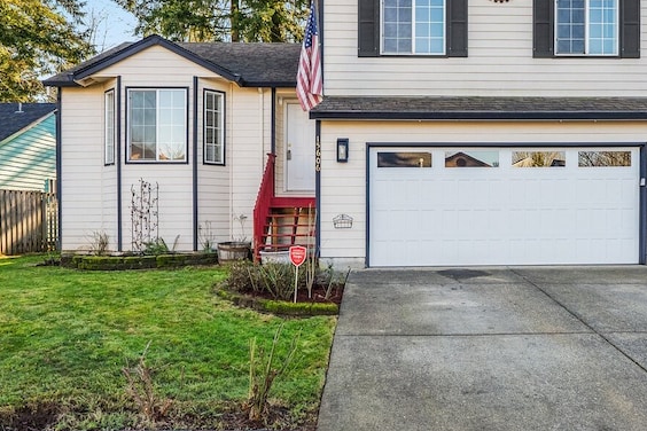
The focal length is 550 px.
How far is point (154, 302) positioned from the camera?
7541mm

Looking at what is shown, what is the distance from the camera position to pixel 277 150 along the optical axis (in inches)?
460

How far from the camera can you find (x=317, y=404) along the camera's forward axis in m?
4.17

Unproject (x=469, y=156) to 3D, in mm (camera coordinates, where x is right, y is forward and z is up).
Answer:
(2524, 9284, 1031)

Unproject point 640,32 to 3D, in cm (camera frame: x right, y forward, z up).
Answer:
(592, 963, 341)

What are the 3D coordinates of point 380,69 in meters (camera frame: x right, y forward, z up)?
(1.06, 9.92, 2.72)

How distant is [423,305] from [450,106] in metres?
3.82

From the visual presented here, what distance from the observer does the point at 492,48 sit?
386 inches

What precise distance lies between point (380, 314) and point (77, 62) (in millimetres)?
21422

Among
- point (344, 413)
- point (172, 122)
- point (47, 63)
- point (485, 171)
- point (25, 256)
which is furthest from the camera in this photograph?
point (47, 63)

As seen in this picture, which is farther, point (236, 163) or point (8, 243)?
point (8, 243)

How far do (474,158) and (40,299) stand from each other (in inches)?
270

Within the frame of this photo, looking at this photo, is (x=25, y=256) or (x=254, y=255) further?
(x=25, y=256)

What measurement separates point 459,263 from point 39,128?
12.9 m

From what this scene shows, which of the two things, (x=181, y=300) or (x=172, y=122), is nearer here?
(x=181, y=300)

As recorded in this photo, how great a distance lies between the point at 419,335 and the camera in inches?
227

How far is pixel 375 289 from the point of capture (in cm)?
794

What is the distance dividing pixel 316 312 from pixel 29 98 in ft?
73.1

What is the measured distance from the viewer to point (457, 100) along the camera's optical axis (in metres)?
9.57

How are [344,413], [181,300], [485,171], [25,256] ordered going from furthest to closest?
[25,256]
[485,171]
[181,300]
[344,413]

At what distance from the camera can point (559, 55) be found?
972 cm

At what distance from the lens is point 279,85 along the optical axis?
11.3 m

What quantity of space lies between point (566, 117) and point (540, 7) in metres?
2.30
